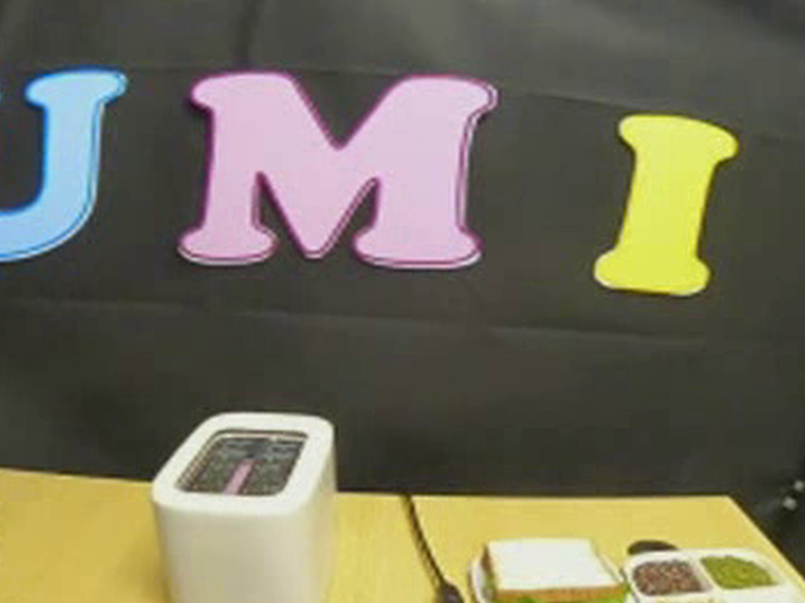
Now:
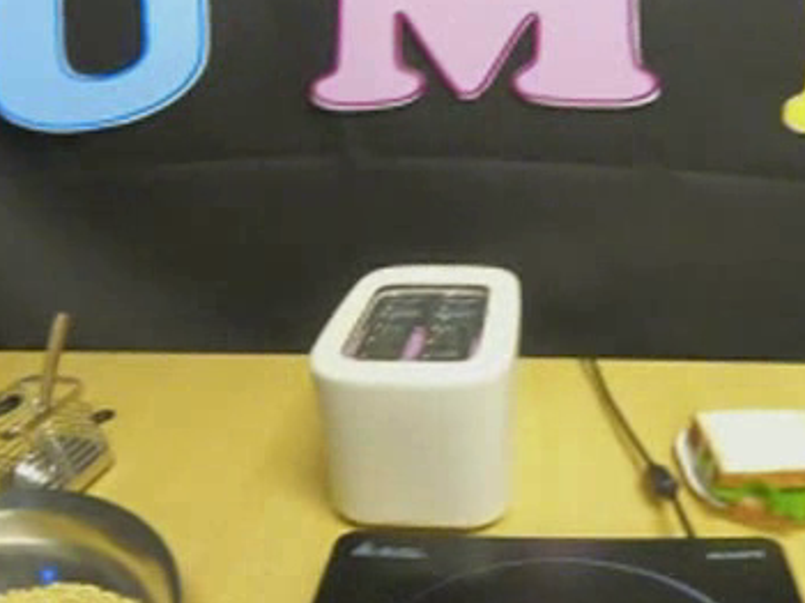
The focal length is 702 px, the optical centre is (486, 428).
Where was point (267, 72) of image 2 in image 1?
[143, 222]
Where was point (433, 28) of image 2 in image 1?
[287, 189]
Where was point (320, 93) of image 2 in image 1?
[187, 246]
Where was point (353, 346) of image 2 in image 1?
[186, 480]
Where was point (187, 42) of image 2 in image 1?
[78, 187]
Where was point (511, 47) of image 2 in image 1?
[353, 210]
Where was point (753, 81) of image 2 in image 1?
[568, 238]
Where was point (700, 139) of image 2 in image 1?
[515, 295]
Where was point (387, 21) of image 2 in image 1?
[249, 181]
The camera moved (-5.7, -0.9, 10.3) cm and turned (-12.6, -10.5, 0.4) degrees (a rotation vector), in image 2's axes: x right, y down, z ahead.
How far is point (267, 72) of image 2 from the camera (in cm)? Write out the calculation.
Same point in image 1: (143, 222)
Lens distortion: too large to triangulate
Depth ~ 68.3 cm
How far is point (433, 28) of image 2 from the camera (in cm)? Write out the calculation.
Same point in image 1: (287, 189)
Lens distortion: too large to triangulate
Depth ~ 65.4 cm
